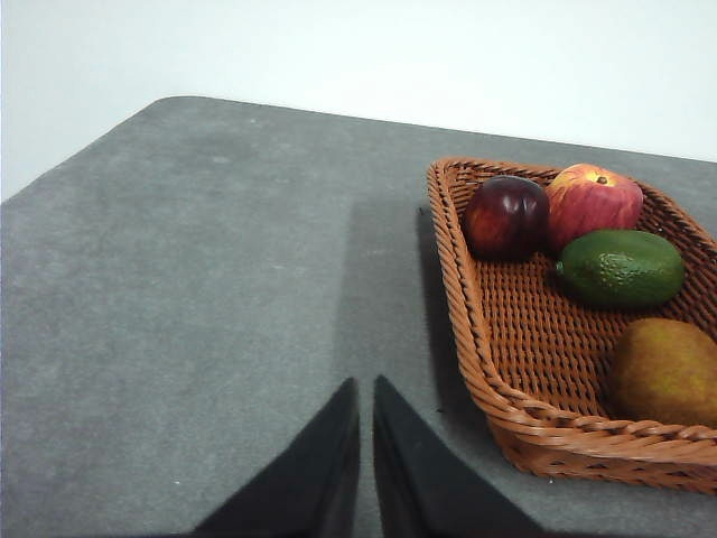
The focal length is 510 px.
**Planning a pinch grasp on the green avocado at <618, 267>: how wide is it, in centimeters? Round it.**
5 cm

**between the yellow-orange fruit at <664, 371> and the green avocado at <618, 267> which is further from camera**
The green avocado

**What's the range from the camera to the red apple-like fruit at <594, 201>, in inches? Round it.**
14 in

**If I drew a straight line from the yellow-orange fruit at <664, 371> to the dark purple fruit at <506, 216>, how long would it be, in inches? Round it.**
6 in

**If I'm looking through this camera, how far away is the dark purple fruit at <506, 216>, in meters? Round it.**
0.37 m

